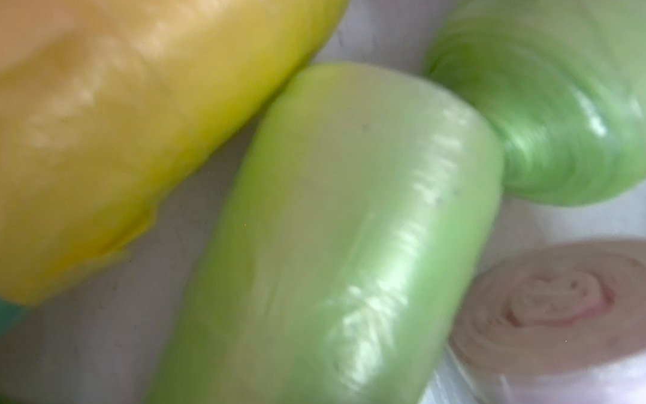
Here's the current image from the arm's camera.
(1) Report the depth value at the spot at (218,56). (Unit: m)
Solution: Around 0.063 m
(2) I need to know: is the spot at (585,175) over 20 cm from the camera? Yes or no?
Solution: No
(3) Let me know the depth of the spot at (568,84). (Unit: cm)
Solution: Around 7.8 cm
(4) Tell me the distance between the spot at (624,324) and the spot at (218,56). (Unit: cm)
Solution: Around 8.6 cm
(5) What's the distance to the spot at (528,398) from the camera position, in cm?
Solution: Around 9.1 cm
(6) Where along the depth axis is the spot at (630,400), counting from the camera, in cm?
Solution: Around 8.6 cm
